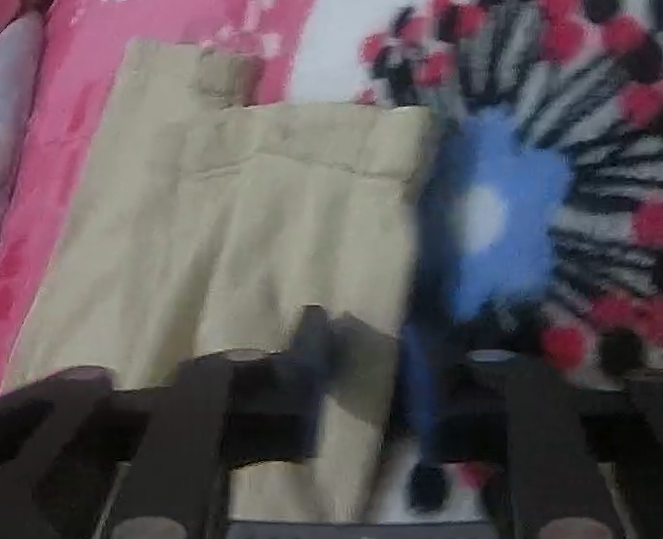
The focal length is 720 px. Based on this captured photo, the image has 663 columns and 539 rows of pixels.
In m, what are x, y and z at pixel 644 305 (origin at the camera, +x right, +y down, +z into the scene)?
(0.059, 0.008, 0.130)

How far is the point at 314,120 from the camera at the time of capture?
18.9 centimetres

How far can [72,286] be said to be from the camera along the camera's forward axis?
14.24 inches

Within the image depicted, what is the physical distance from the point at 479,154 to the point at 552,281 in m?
0.035

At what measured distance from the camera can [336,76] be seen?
215mm

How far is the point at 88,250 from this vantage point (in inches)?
14.05

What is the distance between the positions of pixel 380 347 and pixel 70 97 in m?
0.543

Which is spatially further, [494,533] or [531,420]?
[531,420]

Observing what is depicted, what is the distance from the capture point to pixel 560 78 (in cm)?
14.6

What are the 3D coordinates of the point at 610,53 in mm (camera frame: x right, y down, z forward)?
(58, -44, 139)

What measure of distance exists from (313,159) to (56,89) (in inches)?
22.96

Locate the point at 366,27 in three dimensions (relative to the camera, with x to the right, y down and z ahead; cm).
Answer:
(1.0, -7.2, 21.0)

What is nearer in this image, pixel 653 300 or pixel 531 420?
pixel 531 420

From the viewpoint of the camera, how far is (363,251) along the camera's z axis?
157 millimetres

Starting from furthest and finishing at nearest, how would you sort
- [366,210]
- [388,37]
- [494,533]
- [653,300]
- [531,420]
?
1. [388,37]
2. [366,210]
3. [653,300]
4. [531,420]
5. [494,533]

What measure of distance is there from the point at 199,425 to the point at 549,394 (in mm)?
44

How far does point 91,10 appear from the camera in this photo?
68.2 cm

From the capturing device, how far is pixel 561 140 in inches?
5.65

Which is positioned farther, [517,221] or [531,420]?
[517,221]

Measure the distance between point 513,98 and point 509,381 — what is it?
80mm

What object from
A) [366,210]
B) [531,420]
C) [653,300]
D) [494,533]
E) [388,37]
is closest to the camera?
[494,533]

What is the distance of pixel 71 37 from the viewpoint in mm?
723
